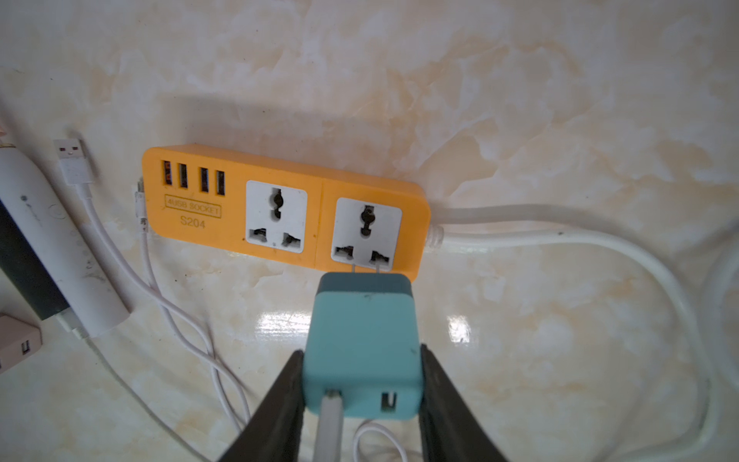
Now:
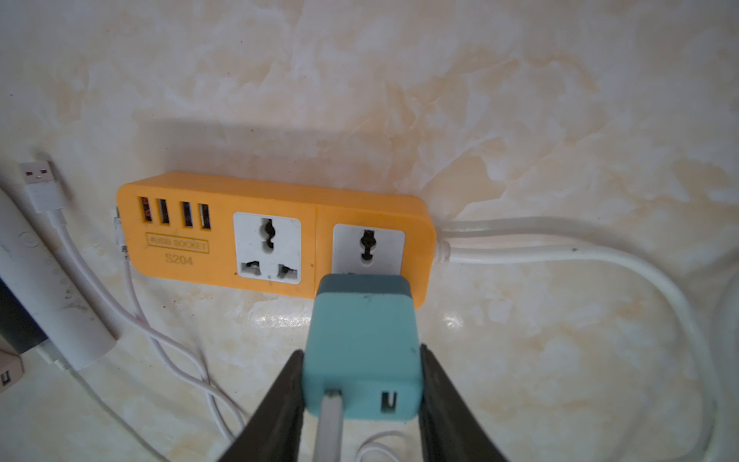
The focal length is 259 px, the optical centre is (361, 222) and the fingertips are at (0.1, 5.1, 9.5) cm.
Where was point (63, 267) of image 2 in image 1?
[86, 240]
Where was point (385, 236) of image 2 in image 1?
[384, 213]
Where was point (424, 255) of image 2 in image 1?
[419, 231]
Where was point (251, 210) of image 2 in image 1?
[263, 179]
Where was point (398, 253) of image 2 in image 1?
[394, 229]
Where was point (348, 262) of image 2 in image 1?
[348, 235]
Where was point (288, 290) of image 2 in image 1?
[291, 258]
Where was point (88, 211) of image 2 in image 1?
[112, 187]
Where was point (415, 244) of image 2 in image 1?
[411, 221]
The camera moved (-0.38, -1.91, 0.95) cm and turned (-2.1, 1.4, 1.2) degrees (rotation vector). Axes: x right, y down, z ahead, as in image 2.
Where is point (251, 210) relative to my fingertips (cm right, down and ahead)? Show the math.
In image 1: (263, 179)
Lens distortion: small
Corrected for the turn = (263, 179) rotated by (2.1, -1.4, -1.2) degrees = (254, 171)
Parallax in y = 171 - 210 = -39 px
Pixels from centre = 171 - 222 = -51 px
Depth = (focal length * move down - pixels from centre * move ahead) / parallax = (259 * (-1.91) - (-51) * 0.95) / (-39) = (-494.69 - (-48.45)) / (-39) = -446.24 / (-39) = 11.4 cm
Right of the camera = (x - centre x) * depth / focal length = (251 - 361) * 11.4 / 259 = -4.8 cm
Down from the camera = (y - centre y) * depth / focal length = (210 - 222) * 11.4 / 259 = -0.5 cm
Offset = (right, down, depth) - fingertips = (-4.8, -0.5, 11.4) - (0.1, 5.1, 9.5) = (-4.9, -5.6, 1.9) cm
Between the fingers? no
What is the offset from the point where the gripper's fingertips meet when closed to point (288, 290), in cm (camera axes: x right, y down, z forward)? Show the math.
In image 1: (291, 258)
Lens distortion: small
Corrected for the turn = (291, 258) rotated by (2.1, -1.4, -1.2) degrees = (285, 250)
Parallax in y = 250 - 290 = -40 px
Pixels from centre = 250 - 222 = 28 px
Depth = (focal length * move down - pixels from centre * move ahead) / parallax = (259 * (-1.91) - 28 * 0.95) / (-40) = (-494.69 - 26.6) / (-40) = -521.29 / (-40) = 13.0 cm
Right of the camera ~ -3.7 cm
Down from the camera ~ 3.2 cm
Offset = (right, down, depth) - fingertips = (-3.7, 3.2, 13.0) - (0.1, 5.1, 9.5) = (-3.8, -1.9, 3.5) cm
Between the fingers? no
